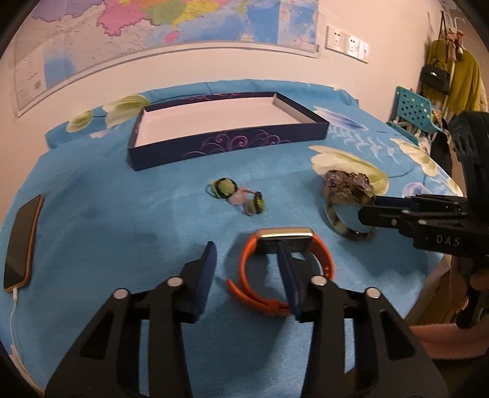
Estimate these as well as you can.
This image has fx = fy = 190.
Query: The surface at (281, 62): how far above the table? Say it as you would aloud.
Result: four inches
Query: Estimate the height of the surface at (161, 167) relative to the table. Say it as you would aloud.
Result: zero inches
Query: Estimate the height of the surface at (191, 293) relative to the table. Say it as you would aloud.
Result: two inches
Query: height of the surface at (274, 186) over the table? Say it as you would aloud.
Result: zero inches
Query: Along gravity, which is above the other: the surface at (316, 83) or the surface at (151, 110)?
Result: the surface at (316, 83)
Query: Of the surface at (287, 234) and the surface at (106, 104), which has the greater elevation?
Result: the surface at (106, 104)
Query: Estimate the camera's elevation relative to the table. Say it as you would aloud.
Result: five inches
